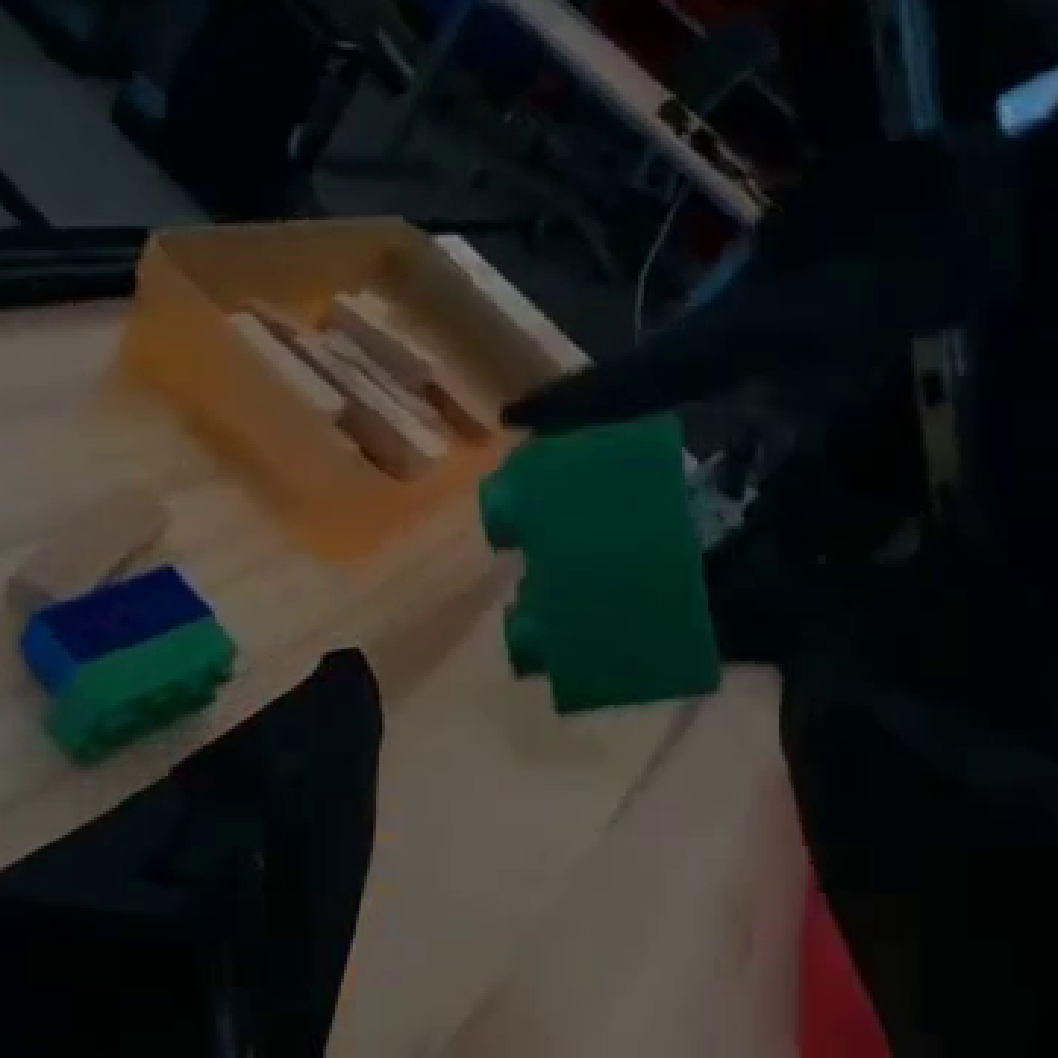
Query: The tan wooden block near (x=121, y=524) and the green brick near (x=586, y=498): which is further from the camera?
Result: tan wooden block
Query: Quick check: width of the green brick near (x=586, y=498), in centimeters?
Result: 2.0
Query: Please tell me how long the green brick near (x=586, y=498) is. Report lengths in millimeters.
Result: 32
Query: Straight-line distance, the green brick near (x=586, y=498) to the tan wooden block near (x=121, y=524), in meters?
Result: 0.339
